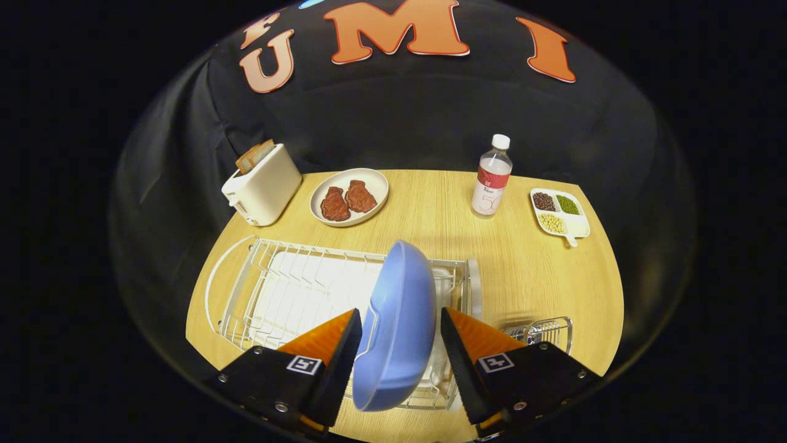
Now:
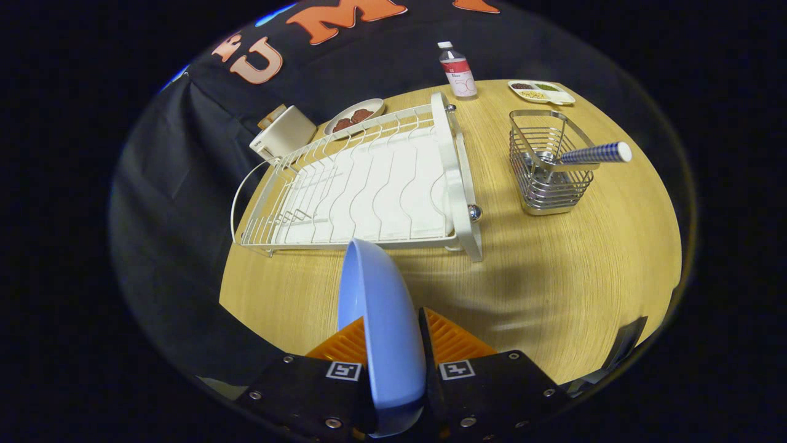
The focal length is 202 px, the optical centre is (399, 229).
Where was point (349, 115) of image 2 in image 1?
[343, 185]
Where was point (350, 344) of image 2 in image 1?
on the gripper
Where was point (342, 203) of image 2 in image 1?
hidden
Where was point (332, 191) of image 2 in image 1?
[313, 307]
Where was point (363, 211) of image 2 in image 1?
hidden
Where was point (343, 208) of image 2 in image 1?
hidden
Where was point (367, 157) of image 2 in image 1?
[358, 278]
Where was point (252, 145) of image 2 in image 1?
[225, 192]
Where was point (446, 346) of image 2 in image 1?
on the gripper
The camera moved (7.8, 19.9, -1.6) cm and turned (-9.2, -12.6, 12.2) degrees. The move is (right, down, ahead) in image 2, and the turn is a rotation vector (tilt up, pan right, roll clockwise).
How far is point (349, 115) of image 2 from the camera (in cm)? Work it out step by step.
Same point in image 1: (343, 185)
Lens distortion: too large to triangulate
Estimated depth ≈ 49.8 cm
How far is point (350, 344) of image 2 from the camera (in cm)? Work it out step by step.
Same point in image 1: it moves with the camera, so can't triangulate
Estimated depth ≈ 8.9 cm
